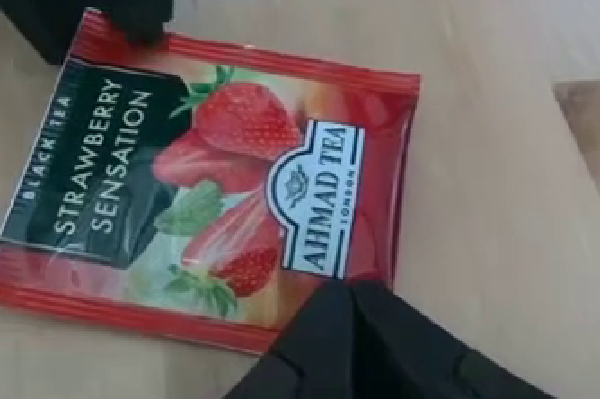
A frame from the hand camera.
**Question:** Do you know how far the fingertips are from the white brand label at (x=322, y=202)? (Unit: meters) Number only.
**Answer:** 0.018

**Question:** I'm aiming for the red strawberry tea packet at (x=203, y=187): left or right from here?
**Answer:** left

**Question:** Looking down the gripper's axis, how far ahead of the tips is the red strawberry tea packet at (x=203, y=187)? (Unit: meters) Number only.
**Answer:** 0.010

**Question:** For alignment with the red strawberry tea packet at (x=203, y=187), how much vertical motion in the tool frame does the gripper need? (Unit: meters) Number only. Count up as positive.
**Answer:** 0.017

